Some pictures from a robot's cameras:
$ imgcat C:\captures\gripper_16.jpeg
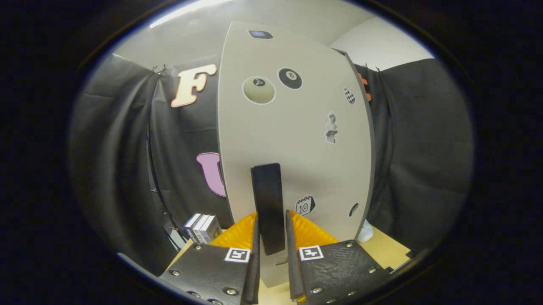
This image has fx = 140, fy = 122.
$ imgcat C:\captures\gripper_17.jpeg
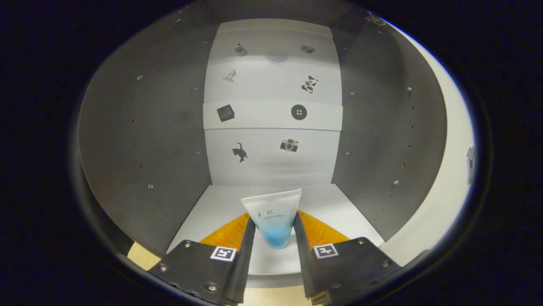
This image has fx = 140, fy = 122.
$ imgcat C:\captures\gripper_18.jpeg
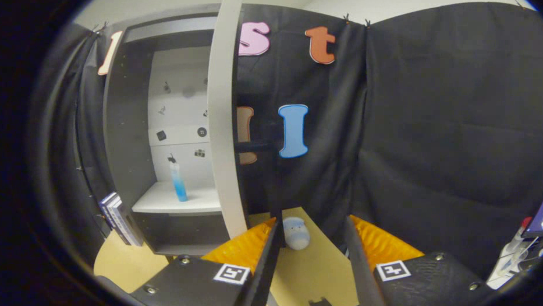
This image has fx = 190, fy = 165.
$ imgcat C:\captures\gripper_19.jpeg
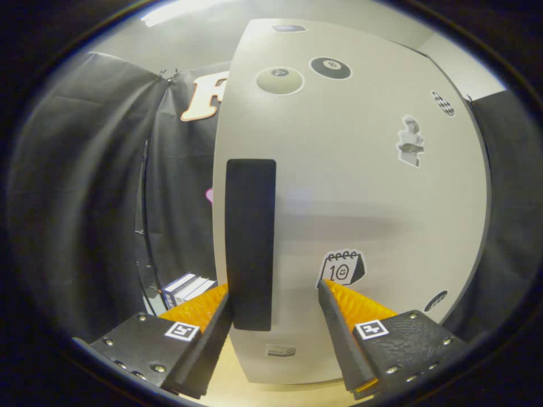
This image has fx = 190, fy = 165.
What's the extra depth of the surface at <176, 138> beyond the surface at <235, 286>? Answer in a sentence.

The depth of the surface at <176, 138> minus the depth of the surface at <235, 286> comes out to 22.5 inches.

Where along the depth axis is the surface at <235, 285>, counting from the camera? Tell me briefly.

The depth of the surface at <235, 285> is 4.2 inches.

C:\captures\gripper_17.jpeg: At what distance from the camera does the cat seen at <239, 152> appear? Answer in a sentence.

The distance from the camera to the cat seen at <239, 152> comes out to 12.9 inches.

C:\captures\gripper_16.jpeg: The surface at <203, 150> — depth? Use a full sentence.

The distance between the lens and the surface at <203, 150> is 25.9 inches.

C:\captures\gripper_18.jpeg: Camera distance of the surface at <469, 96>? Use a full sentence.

Measured from the camera, the surface at <469, 96> is 16.6 inches away.

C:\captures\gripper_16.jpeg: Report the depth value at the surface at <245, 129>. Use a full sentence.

The distance from the camera to the surface at <245, 129> is 6.1 inches.

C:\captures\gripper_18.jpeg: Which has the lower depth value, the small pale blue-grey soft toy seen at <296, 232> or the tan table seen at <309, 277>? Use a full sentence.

Between the tan table seen at <309, 277> and the small pale blue-grey soft toy seen at <296, 232>, the nearer to the camera turns out to be the tan table.

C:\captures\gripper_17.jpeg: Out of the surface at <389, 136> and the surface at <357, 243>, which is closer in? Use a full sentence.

The surface at <389, 136> and the surface at <357, 243> differ in depth, and the closer of them is the surface at <357, 243>.

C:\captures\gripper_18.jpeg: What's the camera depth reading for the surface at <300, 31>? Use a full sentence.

The z-distance from the camera to the surface at <300, 31> is 34.5 inches.

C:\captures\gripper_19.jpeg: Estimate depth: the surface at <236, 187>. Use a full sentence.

From the lens, the surface at <236, 187> is about 4.0 inches away.

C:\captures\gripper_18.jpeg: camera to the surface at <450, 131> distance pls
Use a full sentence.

The range from the camera to the surface at <450, 131> is 21.5 inches.

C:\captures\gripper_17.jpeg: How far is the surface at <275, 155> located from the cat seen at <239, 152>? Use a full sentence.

The distance separating the surface at <275, 155> and the cat seen at <239, 152> is roughly 3.4 inches.

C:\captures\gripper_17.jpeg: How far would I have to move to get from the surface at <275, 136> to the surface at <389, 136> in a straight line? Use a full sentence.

The direct distance between the surface at <275, 136> and the surface at <389, 136> works out to 9.5 inches.

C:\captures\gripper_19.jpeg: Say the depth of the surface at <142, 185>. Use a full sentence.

Measured from the camera, the surface at <142, 185> is 26.4 inches away.

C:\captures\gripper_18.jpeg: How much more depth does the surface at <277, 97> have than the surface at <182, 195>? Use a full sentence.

Relative to the camera, the surface at <277, 97> is deeper than the surface at <182, 195> by 16.0 inches.

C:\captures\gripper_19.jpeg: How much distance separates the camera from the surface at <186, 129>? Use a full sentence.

The camera sees the surface at <186, 129> at a depth of 26.4 inches.

